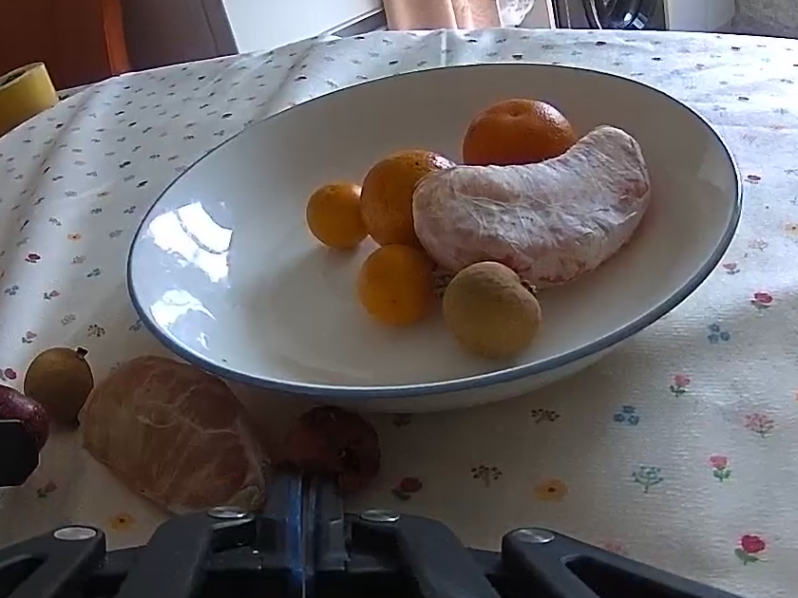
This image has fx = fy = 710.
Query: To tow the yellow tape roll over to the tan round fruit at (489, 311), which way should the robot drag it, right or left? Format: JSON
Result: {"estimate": "right"}
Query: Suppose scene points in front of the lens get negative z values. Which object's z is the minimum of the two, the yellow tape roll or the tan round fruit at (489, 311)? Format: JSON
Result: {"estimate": "the yellow tape roll"}
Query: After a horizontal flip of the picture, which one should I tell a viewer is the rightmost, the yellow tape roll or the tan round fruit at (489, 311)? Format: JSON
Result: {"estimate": "the yellow tape roll"}
